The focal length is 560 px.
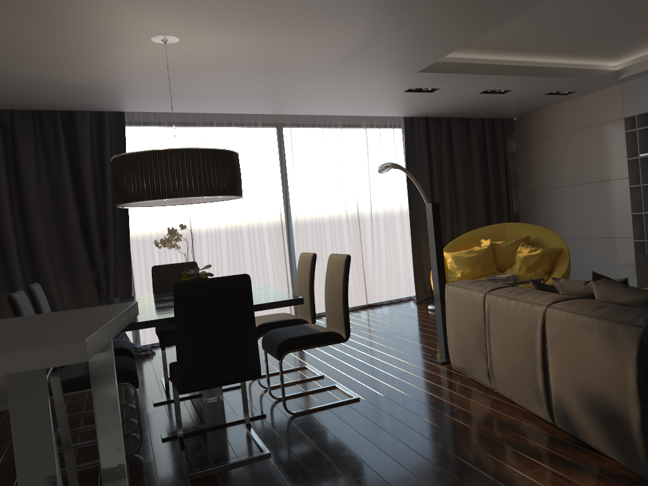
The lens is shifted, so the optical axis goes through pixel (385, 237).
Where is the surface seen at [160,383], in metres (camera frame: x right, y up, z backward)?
(-1.86, -1.20, -4.59)

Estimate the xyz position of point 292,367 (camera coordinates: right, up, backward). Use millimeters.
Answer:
(-785, -1099, -4712)

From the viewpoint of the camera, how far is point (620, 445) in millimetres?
2354

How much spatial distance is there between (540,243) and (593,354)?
390 centimetres

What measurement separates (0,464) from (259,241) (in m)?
3.89

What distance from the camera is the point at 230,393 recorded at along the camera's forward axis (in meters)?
4.10

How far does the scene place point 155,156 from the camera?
131 inches

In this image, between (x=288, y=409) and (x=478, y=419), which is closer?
(x=478, y=419)

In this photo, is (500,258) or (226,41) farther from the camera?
(500,258)

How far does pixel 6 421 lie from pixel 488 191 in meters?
6.38

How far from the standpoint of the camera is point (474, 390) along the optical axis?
3.66 m

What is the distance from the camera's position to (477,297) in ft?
11.9

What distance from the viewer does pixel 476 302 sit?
3630mm

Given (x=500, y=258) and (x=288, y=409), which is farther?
(x=500, y=258)

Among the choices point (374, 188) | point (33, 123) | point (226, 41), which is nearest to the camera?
point (226, 41)

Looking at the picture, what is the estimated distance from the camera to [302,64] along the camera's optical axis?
4.57 meters

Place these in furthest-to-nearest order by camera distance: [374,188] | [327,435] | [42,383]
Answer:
[374,188]
[327,435]
[42,383]

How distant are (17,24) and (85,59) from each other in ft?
2.29

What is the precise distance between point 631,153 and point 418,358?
3809mm

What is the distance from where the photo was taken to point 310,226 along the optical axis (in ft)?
23.4

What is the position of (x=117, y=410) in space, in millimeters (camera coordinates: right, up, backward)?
(-775, -500, -1610)

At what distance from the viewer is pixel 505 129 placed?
836cm

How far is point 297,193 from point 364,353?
2798 millimetres
